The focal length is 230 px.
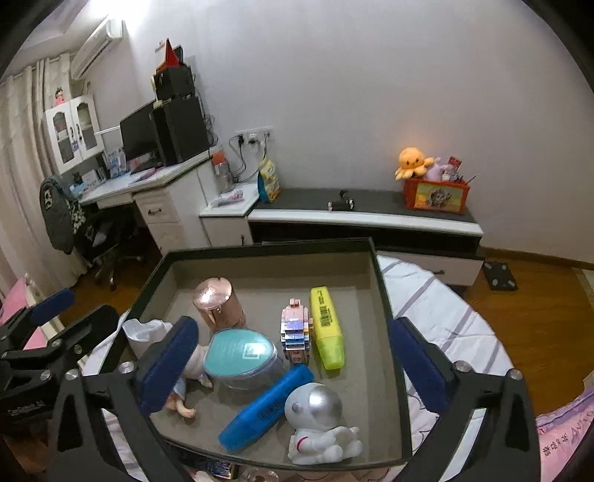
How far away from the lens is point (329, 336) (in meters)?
0.207

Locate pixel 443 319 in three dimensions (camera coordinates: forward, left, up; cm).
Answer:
(21.3, -17.2, -7.4)

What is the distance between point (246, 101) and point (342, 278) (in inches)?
49.59

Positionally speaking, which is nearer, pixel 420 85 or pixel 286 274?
pixel 286 274

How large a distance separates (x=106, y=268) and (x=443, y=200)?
2545 millimetres

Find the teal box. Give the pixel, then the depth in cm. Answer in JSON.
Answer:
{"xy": [241, 356], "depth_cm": 18.2}

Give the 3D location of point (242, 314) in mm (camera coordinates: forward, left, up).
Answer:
(249, 56, -68)

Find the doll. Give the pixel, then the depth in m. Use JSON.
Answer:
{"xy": [183, 408], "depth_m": 0.161}

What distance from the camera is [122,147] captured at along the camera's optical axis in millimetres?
1497

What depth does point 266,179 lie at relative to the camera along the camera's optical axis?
1.186 metres

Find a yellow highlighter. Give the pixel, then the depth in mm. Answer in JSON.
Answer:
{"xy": [327, 328], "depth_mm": 216}

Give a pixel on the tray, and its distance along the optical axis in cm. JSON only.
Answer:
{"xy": [382, 297], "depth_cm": 20.2}

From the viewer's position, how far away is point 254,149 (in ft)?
4.112

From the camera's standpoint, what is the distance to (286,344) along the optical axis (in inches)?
7.09

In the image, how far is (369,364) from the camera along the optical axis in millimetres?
193

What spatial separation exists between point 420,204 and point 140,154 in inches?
72.51

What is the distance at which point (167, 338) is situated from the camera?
83mm

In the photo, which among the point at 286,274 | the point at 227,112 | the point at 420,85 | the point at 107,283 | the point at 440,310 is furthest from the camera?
the point at 107,283

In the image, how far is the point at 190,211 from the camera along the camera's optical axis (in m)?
1.136

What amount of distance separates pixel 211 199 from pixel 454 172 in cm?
139.6

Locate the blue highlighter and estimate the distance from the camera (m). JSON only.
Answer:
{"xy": [266, 408], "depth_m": 0.149}

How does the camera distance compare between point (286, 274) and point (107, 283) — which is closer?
point (286, 274)
